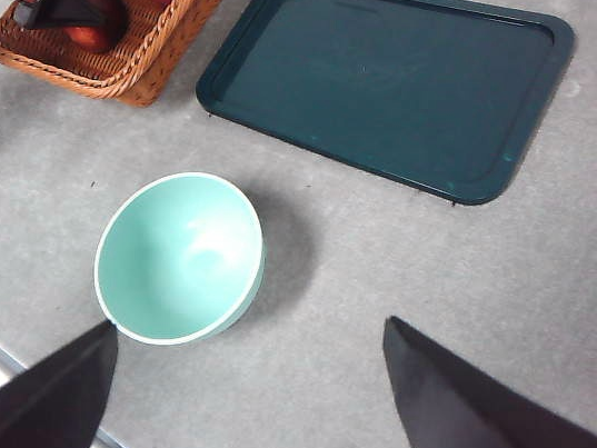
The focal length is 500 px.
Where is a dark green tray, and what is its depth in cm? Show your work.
Location: (391, 76)
Edge pixels: (242, 16), (539, 122)
Size in pixels = sqrt((539 - 242)^2 + (122 - 16)^2) = 315 px
Real size ≈ 27.0 cm
Distance = focal length * real size / size in pixels = 500 * 27.0 / 315 = 42.9 cm
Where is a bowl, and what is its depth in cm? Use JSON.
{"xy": [180, 255], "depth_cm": 37.1}
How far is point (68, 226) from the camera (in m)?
0.439
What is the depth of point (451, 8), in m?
0.403
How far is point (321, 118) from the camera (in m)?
0.400
